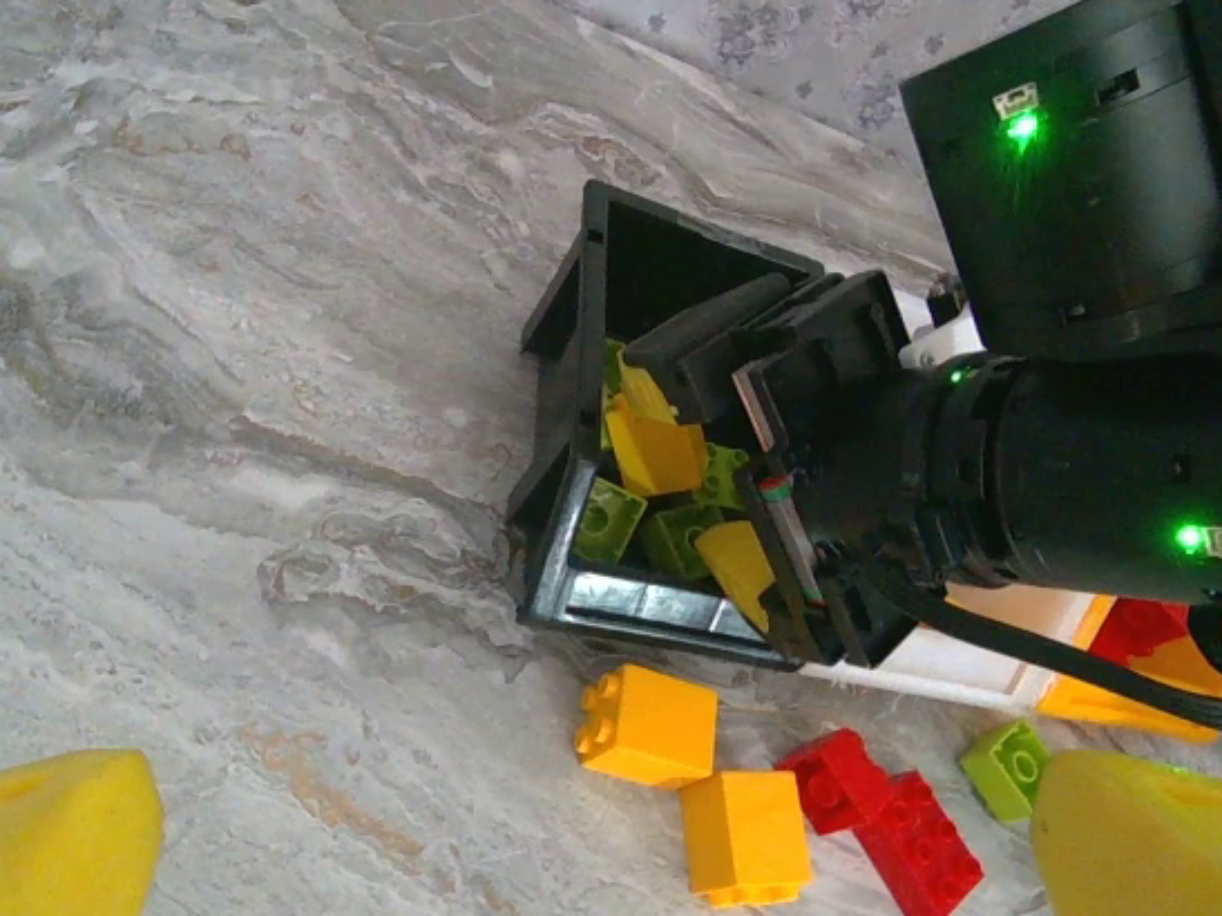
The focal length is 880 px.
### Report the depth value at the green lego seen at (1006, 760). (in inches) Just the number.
15.0

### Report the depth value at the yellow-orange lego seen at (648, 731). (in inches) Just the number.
12.1

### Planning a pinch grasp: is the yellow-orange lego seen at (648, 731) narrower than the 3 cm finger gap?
No

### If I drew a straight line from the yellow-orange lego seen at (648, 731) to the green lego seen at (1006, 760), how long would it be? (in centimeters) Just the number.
18.2

